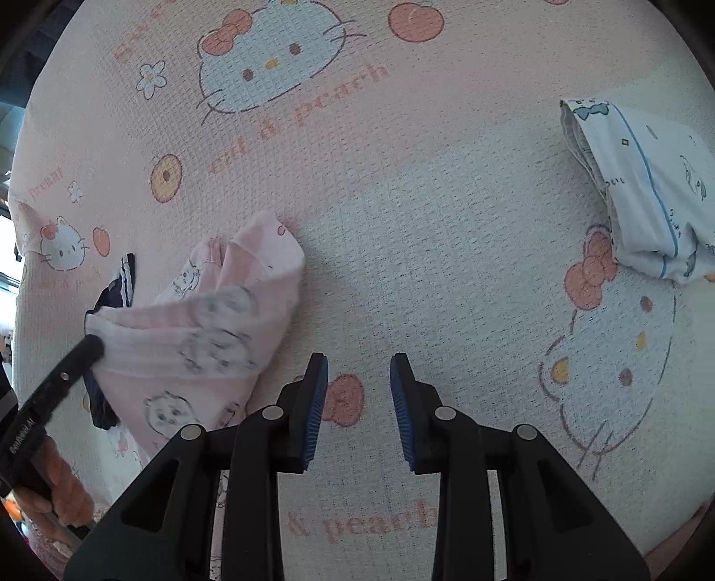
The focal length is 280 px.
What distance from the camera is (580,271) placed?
0.104 meters

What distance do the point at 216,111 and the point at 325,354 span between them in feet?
0.817

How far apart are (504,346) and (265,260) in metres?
0.153

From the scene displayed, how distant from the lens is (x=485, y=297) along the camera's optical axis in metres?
0.124

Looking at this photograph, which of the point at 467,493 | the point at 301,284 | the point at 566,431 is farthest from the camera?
the point at 301,284

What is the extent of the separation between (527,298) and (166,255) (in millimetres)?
322

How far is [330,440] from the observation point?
0.138m

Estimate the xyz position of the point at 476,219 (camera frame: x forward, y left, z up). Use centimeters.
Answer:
(13.4, -6.6, 3.9)

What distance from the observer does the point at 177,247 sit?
242 millimetres

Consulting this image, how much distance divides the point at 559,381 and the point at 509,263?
6.4 centimetres

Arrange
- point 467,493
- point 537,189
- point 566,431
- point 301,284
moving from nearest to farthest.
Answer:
1. point 467,493
2. point 566,431
3. point 537,189
4. point 301,284

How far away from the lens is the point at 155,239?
262 mm

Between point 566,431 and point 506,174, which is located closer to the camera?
point 566,431

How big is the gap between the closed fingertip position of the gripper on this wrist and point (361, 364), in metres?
0.013

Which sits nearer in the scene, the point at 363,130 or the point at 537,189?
the point at 537,189

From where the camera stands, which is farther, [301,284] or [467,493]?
[301,284]

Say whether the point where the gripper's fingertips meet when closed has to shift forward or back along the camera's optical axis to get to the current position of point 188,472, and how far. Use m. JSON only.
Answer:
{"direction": "back", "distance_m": 0.078}

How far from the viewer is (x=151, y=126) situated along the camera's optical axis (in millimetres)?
211

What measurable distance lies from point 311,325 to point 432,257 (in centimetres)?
7.9

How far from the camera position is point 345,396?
0.142 meters

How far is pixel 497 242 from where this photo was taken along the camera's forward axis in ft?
0.417

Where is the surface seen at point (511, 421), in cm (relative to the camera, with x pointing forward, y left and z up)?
(10.3, -7.4, -6.0)

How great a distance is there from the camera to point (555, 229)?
0.114 metres

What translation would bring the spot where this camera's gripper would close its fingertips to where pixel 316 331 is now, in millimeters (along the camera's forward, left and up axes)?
(29, 22, 14)

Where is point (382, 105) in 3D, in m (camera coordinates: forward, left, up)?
(0.173, -0.023, 0.142)

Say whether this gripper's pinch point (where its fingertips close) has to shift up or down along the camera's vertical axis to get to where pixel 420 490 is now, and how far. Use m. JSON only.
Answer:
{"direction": "down", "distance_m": 0.064}

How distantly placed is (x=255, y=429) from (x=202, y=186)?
9.82 inches
